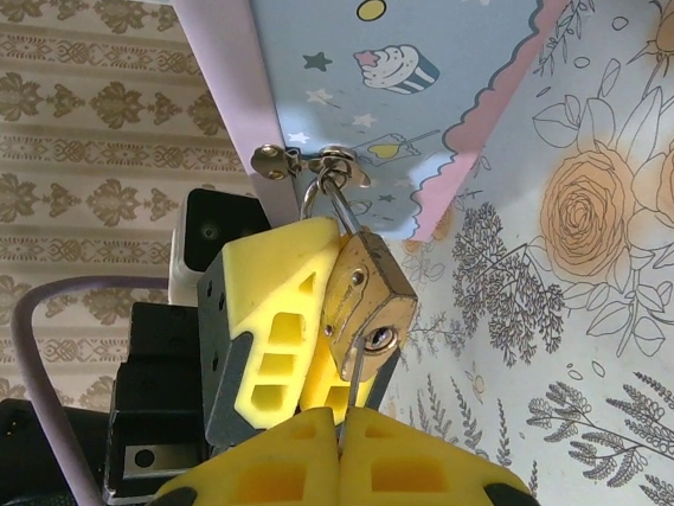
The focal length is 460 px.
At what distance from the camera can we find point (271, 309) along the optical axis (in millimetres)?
124

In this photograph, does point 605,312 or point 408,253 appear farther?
point 408,253

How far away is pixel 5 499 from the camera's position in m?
0.176

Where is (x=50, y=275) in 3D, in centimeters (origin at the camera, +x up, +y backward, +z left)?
(-3.2, -64.5, 40.5)

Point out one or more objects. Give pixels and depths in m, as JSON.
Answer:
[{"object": "tin box", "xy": [424, 79], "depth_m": 0.108}, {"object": "key", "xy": [357, 375], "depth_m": 0.116}, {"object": "padlock", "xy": [366, 293], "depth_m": 0.112}]

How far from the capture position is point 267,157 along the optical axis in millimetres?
141

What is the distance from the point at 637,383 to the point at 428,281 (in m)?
0.143

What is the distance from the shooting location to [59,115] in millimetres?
652

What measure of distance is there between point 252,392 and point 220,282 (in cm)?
3.4

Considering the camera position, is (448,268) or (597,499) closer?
(597,499)

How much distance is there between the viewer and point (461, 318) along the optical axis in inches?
8.63

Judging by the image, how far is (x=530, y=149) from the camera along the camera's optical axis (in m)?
0.170

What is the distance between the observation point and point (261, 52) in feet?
0.337

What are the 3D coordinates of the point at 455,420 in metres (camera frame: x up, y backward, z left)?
(-0.081, -0.222, -0.057)

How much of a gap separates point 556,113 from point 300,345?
11.4 centimetres

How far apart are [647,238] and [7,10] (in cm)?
82.4

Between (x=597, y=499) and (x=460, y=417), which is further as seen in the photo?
(x=460, y=417)

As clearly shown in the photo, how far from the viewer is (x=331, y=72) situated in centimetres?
10.8
